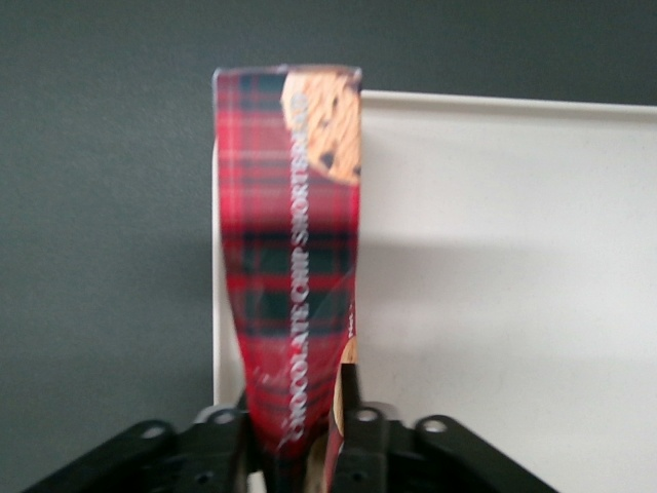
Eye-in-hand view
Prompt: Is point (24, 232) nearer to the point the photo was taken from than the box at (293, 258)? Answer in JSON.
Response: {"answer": false}

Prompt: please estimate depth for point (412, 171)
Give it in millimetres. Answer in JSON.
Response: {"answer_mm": 202}

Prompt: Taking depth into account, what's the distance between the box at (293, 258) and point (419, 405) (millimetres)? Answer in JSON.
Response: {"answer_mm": 152}

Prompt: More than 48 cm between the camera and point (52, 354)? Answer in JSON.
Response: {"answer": false}

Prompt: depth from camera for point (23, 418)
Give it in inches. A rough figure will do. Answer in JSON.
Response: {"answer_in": 8}

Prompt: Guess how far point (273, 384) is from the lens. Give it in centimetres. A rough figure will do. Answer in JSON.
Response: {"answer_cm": 11}

